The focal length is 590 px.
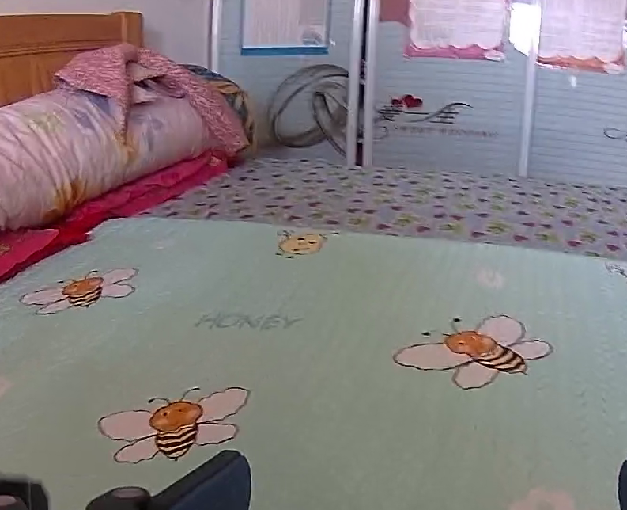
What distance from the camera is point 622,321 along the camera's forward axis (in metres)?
0.667

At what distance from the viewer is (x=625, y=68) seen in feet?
6.831

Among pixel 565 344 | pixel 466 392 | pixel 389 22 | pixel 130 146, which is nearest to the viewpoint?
pixel 466 392

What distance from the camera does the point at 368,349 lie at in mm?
628

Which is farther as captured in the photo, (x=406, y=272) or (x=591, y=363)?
(x=406, y=272)

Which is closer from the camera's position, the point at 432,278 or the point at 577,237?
the point at 432,278

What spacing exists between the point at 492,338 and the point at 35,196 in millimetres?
795

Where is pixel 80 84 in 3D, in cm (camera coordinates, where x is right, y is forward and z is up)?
(-50.8, 115.6, 36.5)

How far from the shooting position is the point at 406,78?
93.14 inches

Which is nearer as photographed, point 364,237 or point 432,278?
point 432,278

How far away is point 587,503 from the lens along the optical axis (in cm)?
37.2

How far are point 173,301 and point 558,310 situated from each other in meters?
0.505

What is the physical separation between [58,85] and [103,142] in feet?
0.643

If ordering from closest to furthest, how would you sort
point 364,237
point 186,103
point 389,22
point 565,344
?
point 565,344, point 364,237, point 186,103, point 389,22

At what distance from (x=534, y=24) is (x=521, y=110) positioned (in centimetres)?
36.7

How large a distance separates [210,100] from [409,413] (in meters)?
1.168

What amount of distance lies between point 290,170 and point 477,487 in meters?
1.314

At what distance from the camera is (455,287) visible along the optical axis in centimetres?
79.4

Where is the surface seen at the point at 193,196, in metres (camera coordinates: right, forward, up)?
(-0.295, 1.414, 0.143)

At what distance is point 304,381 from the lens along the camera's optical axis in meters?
0.571

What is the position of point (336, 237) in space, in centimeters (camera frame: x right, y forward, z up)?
(3.9, 101.7, 3.1)

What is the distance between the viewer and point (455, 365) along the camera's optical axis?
0.587 metres

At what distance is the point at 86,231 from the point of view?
3.595 ft
